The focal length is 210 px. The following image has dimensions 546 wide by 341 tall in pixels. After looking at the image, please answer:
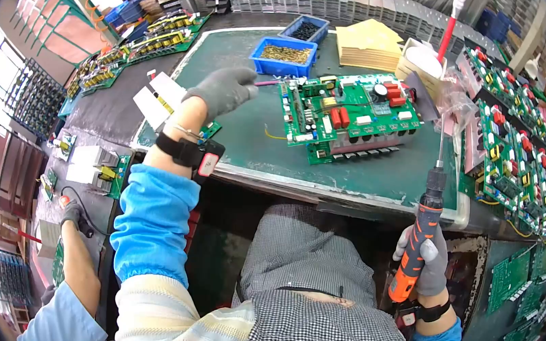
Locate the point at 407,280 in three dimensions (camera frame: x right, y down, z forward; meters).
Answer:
(0.213, 0.177, 0.247)

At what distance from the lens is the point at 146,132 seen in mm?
493

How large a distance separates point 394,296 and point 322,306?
0.140 m

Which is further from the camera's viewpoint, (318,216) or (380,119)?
(318,216)

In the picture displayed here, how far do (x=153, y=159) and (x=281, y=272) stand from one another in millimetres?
348

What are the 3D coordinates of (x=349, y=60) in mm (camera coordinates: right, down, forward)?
(192, -274, 443)

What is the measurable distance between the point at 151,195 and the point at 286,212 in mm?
362

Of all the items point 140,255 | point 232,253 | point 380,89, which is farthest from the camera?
point 232,253

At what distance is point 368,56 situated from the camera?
41.5 cm

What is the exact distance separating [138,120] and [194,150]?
15.02 inches

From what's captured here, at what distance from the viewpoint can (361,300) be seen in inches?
13.66

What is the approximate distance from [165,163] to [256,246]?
1.158 feet

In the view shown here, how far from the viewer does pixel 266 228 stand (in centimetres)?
53.2

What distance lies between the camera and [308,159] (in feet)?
1.293

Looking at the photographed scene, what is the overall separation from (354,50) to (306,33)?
0.175 meters

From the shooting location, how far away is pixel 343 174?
37.2cm

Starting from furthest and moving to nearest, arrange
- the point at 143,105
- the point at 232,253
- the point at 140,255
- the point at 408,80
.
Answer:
the point at 232,253 > the point at 143,105 > the point at 408,80 > the point at 140,255

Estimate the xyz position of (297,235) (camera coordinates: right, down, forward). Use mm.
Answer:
(61, 165, 507)

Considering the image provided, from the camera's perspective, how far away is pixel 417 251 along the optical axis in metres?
0.238

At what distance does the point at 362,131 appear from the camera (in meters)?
0.293

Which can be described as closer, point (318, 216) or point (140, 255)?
point (140, 255)

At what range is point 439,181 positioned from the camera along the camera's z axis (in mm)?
220
